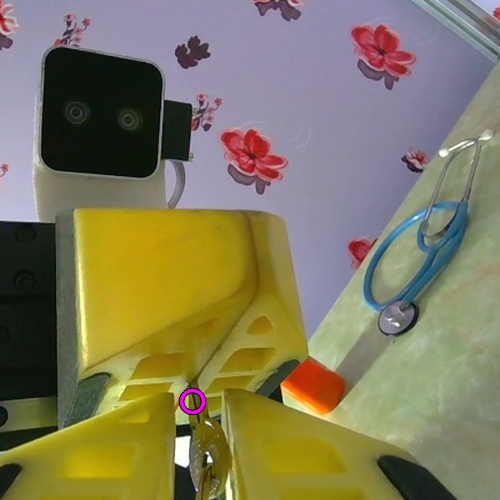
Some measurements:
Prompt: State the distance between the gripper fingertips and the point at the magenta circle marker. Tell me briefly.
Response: 0.4 centimeters, roughly.

